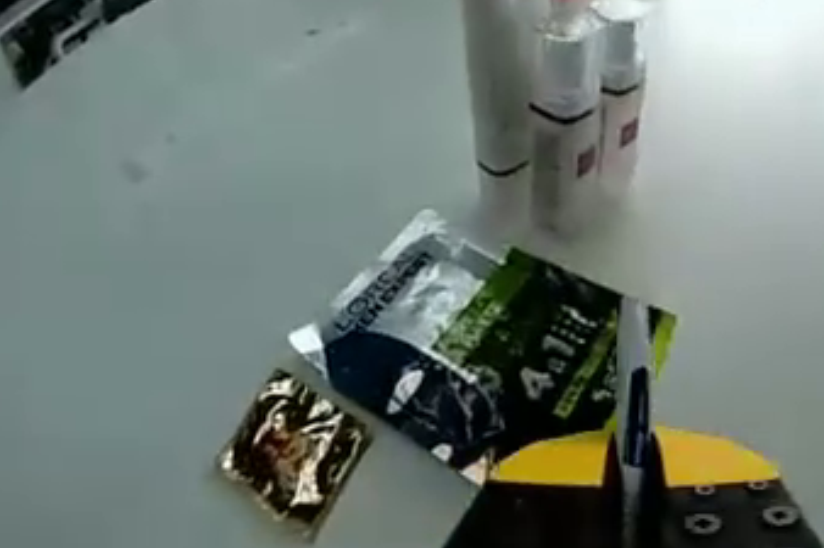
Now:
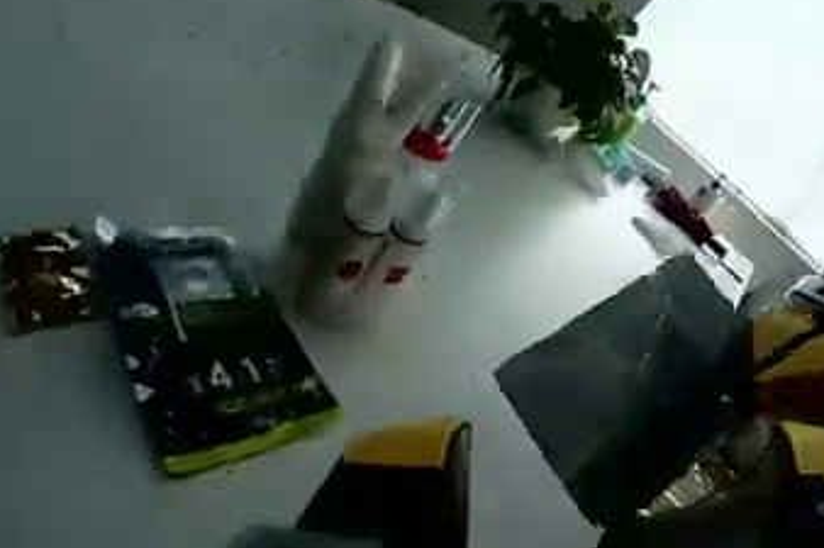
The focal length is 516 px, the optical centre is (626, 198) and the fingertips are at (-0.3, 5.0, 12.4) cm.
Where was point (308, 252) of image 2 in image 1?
[532, 177]
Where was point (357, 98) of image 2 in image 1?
out of view
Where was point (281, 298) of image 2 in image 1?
[525, 241]
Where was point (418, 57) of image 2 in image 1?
out of view
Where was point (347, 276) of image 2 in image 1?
[585, 170]
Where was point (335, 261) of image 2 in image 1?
[566, 165]
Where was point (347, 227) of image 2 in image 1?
[554, 123]
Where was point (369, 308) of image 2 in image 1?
[617, 181]
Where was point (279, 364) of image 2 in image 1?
[579, 314]
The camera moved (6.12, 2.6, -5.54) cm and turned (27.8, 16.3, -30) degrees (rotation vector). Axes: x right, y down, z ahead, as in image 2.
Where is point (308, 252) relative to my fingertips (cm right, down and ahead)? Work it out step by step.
In image 1: (532, 177)
Lens distortion: too large to triangulate
Depth by eye ~ 27.8 cm
Right of the camera ~ -20.0 cm
Down from the camera ~ 3.4 cm
From the fingertips = (right, down, depth) - fingertips = (-20.0, 3.4, 27.8) - (-0.3, 5.0, 12.4) = (-19.7, -1.6, 15.4) cm
If I closed now, would that point be between the fingertips? no
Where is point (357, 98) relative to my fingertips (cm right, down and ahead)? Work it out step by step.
In image 1: out of view, so can't triangulate
Depth by eye ~ 26.1 cm
Right of the camera ~ -15.3 cm
Down from the camera ~ -5.7 cm
From the fingertips = (right, down, depth) - fingertips = (-15.3, -5.7, 26.1) - (-0.3, 5.0, 12.4) = (-15.0, -10.7, 13.7) cm
If I closed now, would that point be between the fingertips? no
